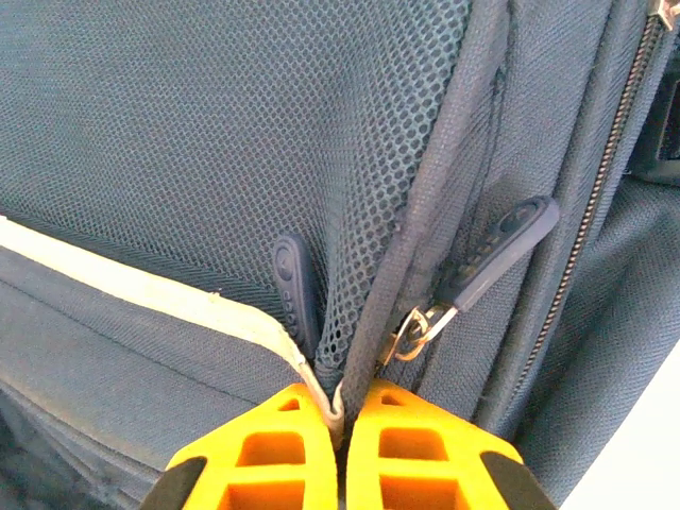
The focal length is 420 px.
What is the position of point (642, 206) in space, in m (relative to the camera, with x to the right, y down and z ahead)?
(0.098, -0.015, 0.131)

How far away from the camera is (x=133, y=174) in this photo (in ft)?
0.468

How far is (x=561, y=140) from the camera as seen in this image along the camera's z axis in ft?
0.335

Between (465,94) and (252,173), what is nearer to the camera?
(465,94)

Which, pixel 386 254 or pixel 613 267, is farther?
pixel 613 267

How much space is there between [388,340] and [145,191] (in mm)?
100

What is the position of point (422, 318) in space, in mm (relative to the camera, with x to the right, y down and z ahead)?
(19, 14, 89)

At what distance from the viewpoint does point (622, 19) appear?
99mm

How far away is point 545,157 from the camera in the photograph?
101 mm

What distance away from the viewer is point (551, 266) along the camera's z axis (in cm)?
10.7

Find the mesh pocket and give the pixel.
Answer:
[351,159]

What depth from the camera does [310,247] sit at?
0.108m

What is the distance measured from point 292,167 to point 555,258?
7.4 centimetres

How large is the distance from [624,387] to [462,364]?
0.057 m

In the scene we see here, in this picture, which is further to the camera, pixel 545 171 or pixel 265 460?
pixel 545 171

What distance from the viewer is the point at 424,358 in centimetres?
10.2

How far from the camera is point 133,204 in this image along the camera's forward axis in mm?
141

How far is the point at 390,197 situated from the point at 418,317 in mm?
27
